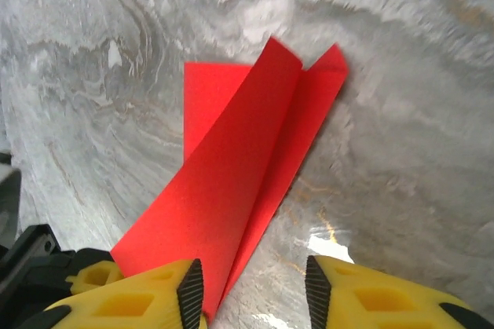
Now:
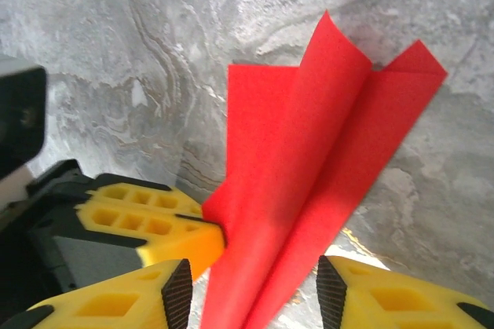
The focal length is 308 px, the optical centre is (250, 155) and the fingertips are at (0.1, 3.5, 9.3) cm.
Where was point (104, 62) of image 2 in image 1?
[83, 25]
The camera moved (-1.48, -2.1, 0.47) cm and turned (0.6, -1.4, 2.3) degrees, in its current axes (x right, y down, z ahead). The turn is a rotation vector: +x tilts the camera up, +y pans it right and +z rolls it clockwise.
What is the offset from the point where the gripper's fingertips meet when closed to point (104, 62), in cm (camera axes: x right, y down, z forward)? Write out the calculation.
Same point in image 1: (83, 25)
Lens distortion: small
With the camera's turn undone = (83, 25) rotated by (-0.6, 1.4, -2.3) degrees = (88, 37)
Disparity in y = 37 - 62 = -25 px
Pixels from centre = 37 - 155 = -118 px
Depth = (focal length × move down - pixels from centre × move ahead) / disparity = (308 × (-2.1) - (-118) × 0.47) / (-25) = (-646.8 - (-55.46)) / (-25) = -591.34 / (-25) = 23.7 cm
Right of the camera ≈ -11.4 cm
Down from the camera ≈ -7.3 cm
Offset = (right, down, depth) - fingertips = (-11.4, -7.3, 23.7) - (0.1, 3.5, 9.3) = (-11.5, -10.8, 14.4) cm
Is that point where the fingertips would close? no
